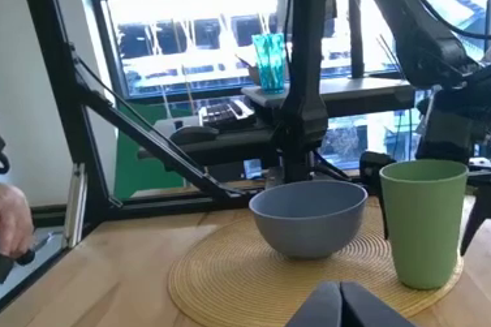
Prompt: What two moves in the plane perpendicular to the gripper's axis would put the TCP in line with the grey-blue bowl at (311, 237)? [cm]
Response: 0.2 cm to the left, 12.3 cm down

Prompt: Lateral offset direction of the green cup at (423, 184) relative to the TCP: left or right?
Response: right

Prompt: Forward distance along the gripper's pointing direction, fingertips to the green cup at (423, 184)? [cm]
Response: approximately 27.5 cm

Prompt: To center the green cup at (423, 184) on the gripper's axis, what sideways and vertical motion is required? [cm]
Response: 9.7 cm to the right, 4.3 cm down

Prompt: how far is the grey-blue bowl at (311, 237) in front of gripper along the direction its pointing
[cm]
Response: approximately 34.2 cm

